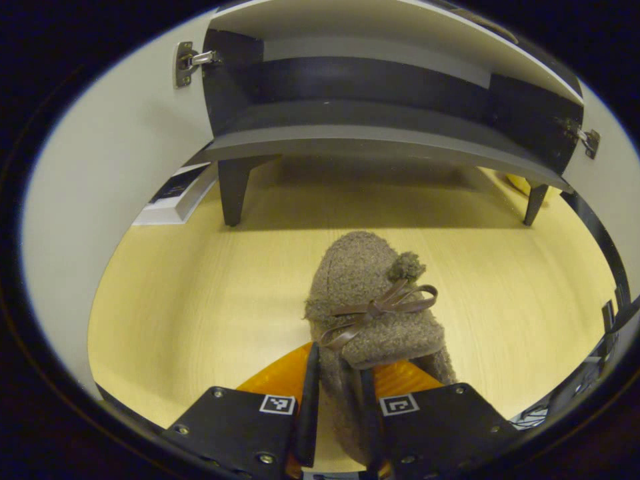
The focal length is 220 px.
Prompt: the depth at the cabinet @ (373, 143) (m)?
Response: 0.147 m

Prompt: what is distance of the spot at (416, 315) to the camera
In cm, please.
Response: 9.5 cm

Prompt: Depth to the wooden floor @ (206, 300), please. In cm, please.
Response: 18.1 cm

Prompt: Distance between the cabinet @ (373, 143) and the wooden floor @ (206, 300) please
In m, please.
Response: 0.219 m

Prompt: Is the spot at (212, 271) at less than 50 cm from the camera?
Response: yes

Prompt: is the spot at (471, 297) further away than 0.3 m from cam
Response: no

